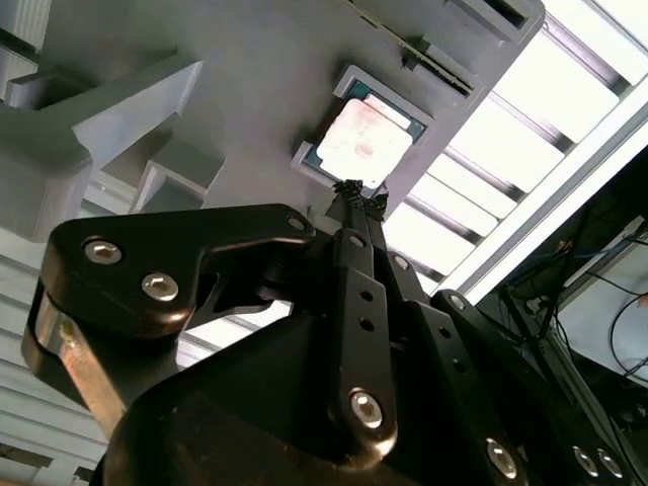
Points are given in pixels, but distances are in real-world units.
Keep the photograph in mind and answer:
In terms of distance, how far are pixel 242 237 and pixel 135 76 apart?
109 millimetres

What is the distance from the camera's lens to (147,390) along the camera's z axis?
66mm

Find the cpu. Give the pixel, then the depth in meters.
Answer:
(363, 142), 0.224 meters

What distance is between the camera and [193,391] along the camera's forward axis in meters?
0.060

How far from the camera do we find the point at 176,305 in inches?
2.84

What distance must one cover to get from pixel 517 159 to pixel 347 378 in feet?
0.752

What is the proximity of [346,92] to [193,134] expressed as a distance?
0.093 m

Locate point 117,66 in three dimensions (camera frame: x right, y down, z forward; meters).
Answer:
(-0.112, -0.096, 0.218)

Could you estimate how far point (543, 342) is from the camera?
1030mm

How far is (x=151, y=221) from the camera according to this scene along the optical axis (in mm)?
88

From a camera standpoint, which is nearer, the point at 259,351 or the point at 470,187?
the point at 259,351

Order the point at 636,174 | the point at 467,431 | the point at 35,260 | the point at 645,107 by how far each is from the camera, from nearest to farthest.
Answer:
the point at 467,431 → the point at 645,107 → the point at 35,260 → the point at 636,174

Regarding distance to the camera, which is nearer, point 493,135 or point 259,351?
point 259,351

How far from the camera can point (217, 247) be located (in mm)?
92

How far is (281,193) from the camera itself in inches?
10.13

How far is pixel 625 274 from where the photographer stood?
1.153m

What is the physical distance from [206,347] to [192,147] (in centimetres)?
18.3

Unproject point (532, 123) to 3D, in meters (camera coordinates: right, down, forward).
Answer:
(0.125, -0.070, 0.237)
